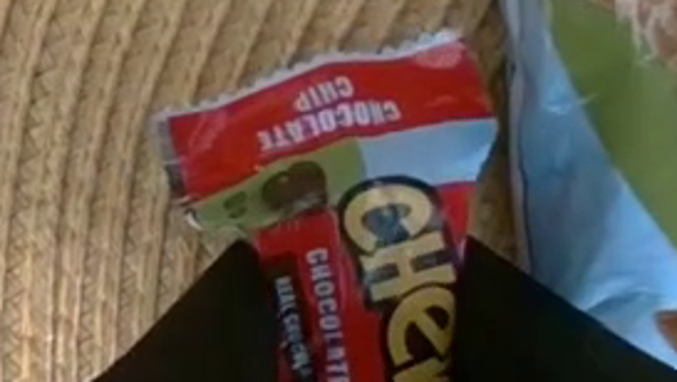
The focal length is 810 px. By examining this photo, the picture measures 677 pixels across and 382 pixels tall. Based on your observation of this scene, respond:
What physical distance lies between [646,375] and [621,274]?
0.098 feet

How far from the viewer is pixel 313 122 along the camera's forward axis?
0.313 ft

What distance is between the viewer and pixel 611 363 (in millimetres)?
71

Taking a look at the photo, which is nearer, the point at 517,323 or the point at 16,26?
the point at 517,323

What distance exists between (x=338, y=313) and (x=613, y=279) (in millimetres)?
33

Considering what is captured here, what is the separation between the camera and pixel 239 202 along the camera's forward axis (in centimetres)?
9.6

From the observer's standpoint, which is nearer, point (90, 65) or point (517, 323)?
point (517, 323)

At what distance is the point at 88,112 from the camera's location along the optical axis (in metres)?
0.110

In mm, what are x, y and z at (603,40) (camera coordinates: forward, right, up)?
(93, 30, 17)

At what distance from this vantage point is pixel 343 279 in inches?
3.59

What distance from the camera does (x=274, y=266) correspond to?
93 millimetres

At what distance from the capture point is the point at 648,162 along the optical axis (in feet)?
0.310

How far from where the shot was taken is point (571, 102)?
9.7 centimetres

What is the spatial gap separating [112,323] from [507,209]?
5.8 centimetres

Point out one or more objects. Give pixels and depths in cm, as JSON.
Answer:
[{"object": "chocolate chip granola bar", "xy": [338, 326], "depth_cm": 9.1}]

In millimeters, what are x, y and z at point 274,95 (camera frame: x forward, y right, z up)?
(98, -8, 12)
